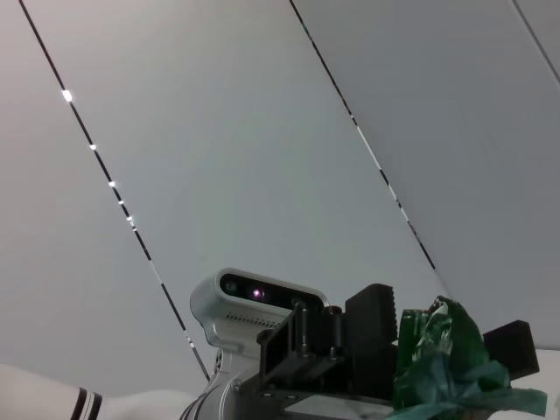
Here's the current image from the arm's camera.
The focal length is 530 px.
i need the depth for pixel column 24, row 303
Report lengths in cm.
74.1 centimeters
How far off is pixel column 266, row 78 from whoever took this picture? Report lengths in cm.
89.1 centimeters
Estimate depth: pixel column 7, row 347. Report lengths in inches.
28.6 inches
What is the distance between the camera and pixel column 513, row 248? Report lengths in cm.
68.5 centimeters
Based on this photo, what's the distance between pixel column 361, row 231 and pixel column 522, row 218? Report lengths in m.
0.282 meters
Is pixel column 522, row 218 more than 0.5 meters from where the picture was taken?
yep
